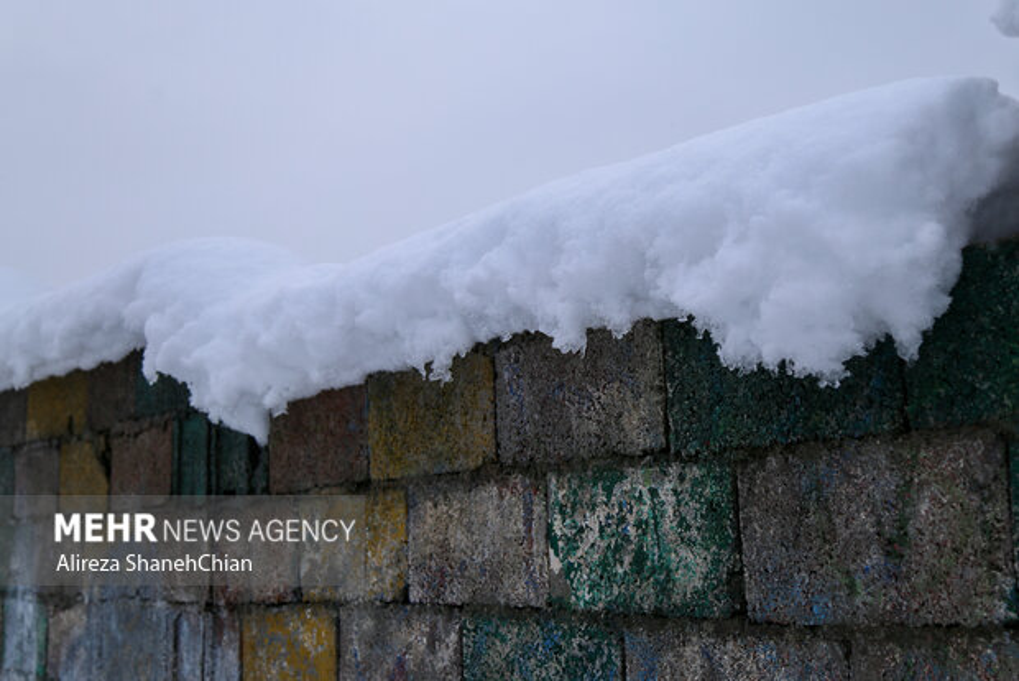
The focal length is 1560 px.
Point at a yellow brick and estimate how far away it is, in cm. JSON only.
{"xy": [433, 420], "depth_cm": 238.7}
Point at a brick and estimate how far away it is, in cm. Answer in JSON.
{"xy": [878, 532], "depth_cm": 183.2}
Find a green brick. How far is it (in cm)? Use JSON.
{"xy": [773, 398], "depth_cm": 193.5}
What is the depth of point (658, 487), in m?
2.051
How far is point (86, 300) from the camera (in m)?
3.043
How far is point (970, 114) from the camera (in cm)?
175.5
